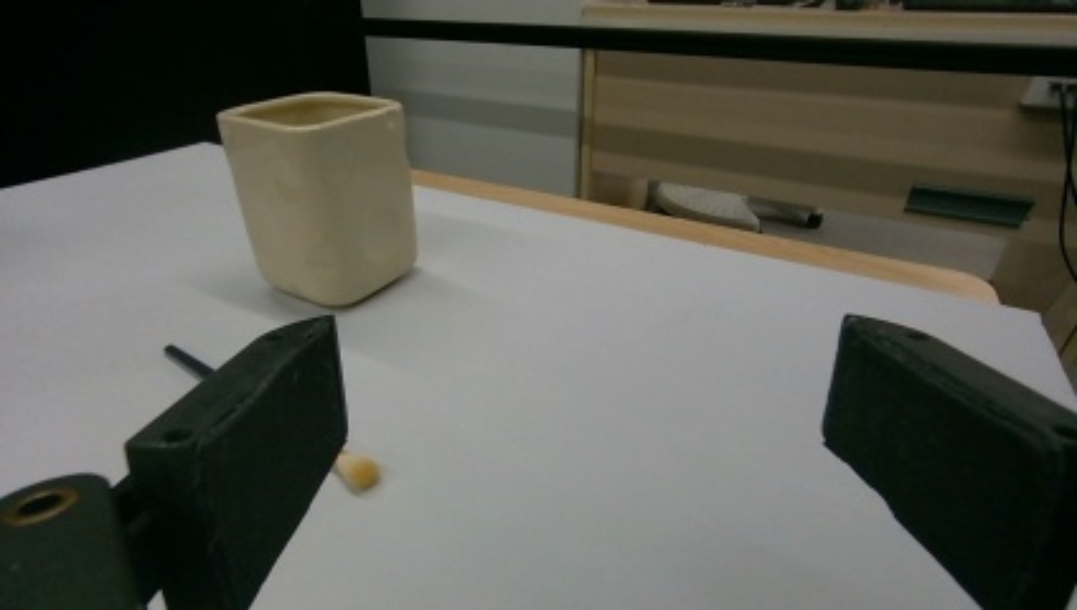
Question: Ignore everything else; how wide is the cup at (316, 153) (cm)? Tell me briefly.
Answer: I'd say 9.8 cm.

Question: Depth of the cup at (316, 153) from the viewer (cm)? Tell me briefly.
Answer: The camera is 27.4 cm from the cup at (316, 153).

